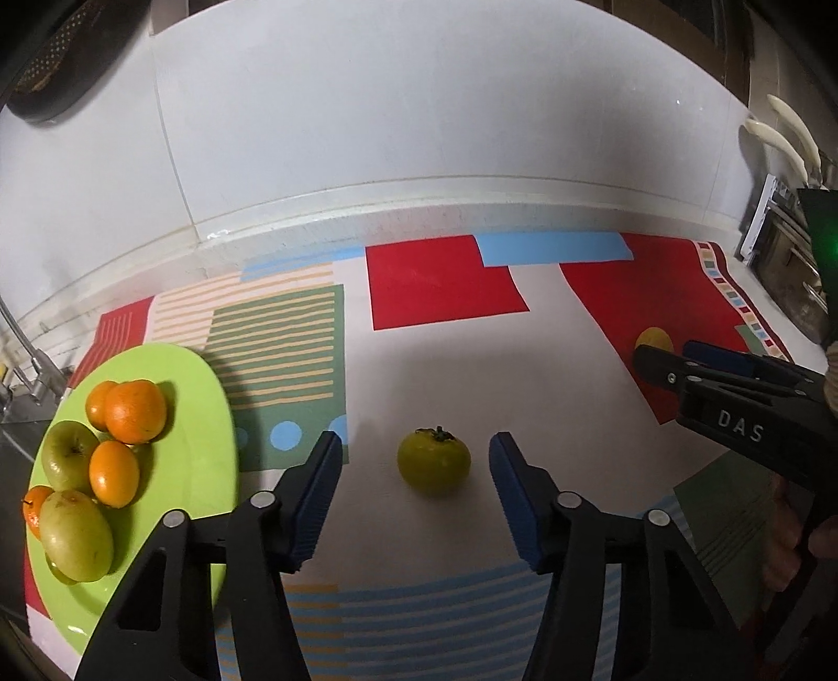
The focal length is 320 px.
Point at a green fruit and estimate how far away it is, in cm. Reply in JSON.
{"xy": [433, 462], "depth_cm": 12.0}
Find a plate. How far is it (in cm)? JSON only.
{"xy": [210, 419], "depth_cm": 13.9}
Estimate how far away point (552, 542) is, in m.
0.06
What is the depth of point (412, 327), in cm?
20.3
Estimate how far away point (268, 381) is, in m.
0.18
